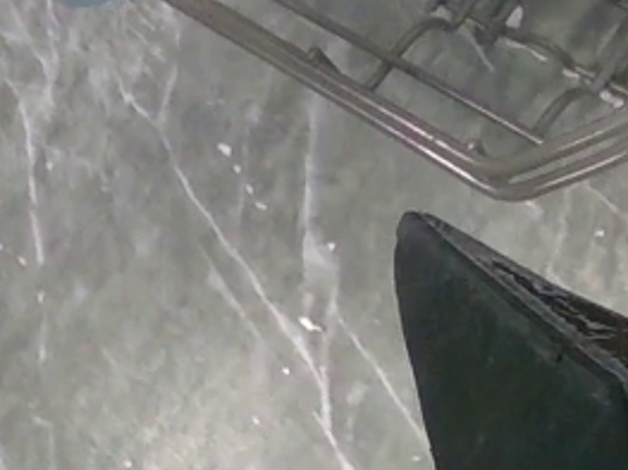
What's the camera depth reading for the spot at pixel [328, 187] in mm? A rough figure will do.
Answer: 387
What's the camera depth reading for the spot at pixel [325, 156] in mm? A rough figure will do.
Answer: 389
What's the camera depth reading for the spot at pixel [433, 225] in mm? A rough figure will do.
Answer: 146
What's the camera depth reading for the spot at pixel [99, 337] in mm? A rough figure will do.
Answer: 406
What's the camera depth reading for the spot at pixel [361, 266] in mm? A rough figure will do.
Answer: 377
What's the camera depth reading for the spot at pixel [524, 468] in mm? A rough figure will do.
Answer: 114
Checking: how far is the spot at pixel [299, 194] from my camera right now in mm? A rough figure will do.
Answer: 390
